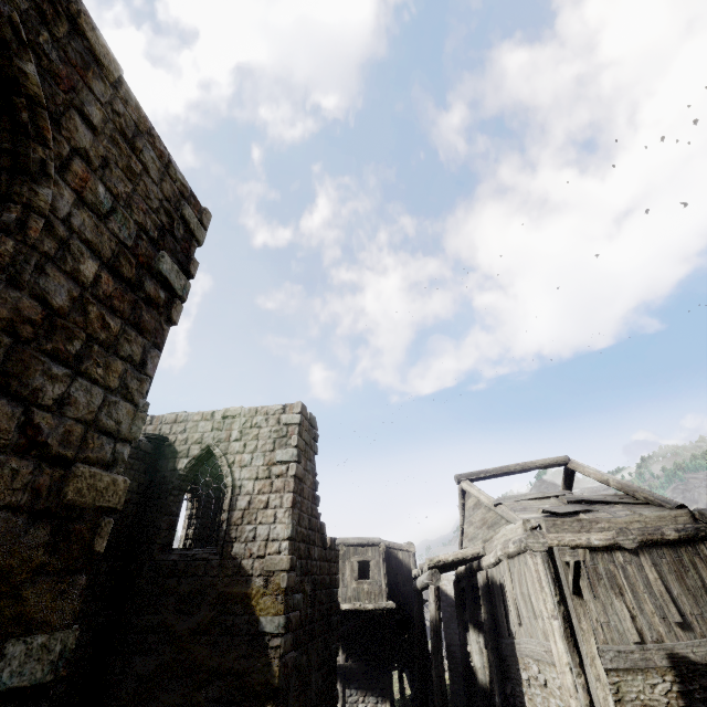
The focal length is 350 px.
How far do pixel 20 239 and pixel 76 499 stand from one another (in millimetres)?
2356

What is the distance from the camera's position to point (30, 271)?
310 cm

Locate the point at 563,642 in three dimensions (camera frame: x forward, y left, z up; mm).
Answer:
(8391, -4995, -6857)

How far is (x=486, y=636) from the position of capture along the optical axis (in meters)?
12.4

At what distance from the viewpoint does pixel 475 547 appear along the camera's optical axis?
1416 centimetres

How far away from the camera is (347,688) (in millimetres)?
17953

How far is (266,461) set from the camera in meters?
11.0

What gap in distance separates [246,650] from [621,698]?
8.68 meters

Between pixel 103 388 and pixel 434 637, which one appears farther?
pixel 434 637

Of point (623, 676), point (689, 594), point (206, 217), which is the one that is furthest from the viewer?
point (689, 594)

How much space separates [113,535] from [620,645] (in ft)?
43.8

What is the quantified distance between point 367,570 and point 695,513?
20241 mm

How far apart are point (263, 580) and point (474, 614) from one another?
9.92 metres

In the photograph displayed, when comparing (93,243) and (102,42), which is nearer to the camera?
(93,243)

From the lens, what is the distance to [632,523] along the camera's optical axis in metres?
10.3

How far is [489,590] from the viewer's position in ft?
42.8

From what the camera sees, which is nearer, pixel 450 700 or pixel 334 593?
pixel 334 593

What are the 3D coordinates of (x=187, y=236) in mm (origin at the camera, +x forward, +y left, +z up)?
(5516, 2594, 1818)

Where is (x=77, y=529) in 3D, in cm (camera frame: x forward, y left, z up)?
(331, 258, -165)

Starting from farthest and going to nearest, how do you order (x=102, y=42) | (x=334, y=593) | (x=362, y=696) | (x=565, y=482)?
1. (x=362, y=696)
2. (x=565, y=482)
3. (x=334, y=593)
4. (x=102, y=42)

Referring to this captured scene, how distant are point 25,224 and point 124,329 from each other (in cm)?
134

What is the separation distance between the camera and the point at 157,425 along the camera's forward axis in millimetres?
12492

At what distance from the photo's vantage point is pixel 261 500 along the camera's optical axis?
1041 centimetres
